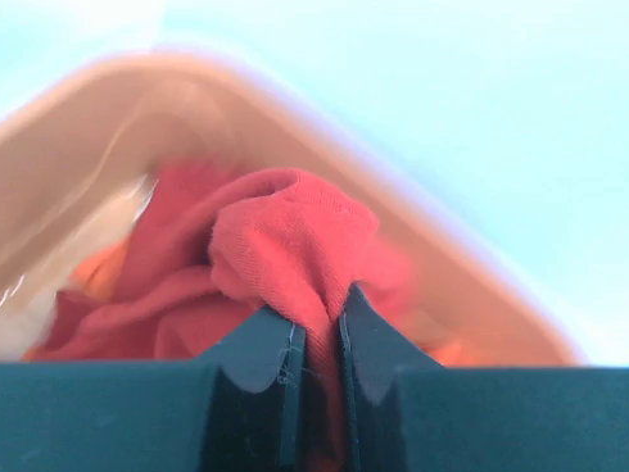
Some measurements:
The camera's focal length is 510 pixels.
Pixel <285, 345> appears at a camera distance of 8.9 cm.
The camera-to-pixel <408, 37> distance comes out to 25.5 cm.
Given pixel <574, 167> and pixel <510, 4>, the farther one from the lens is pixel <574, 167>.
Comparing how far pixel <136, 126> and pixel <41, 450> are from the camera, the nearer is pixel <41, 450>.
